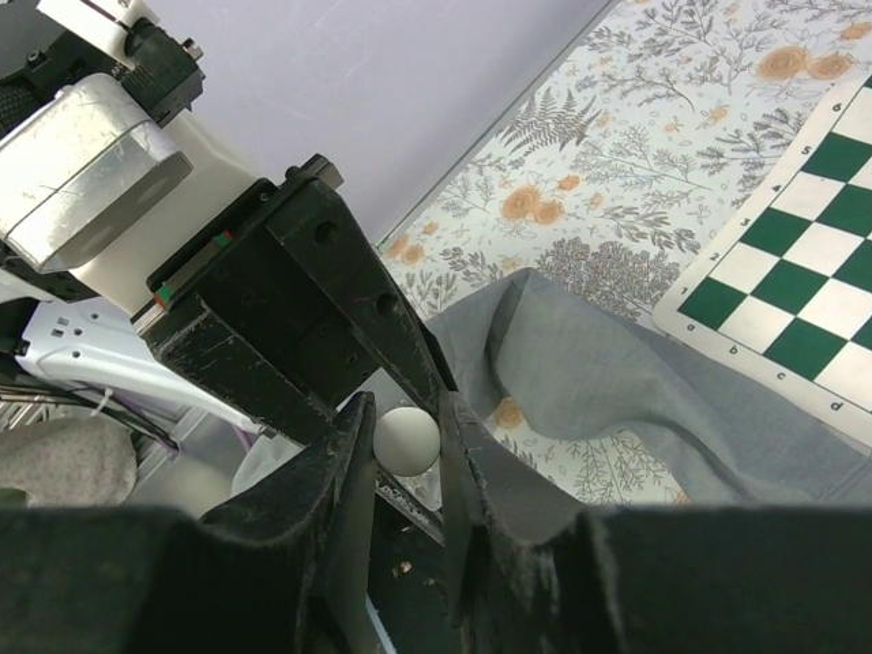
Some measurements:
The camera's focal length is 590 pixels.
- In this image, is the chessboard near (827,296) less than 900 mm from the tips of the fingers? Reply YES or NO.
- YES
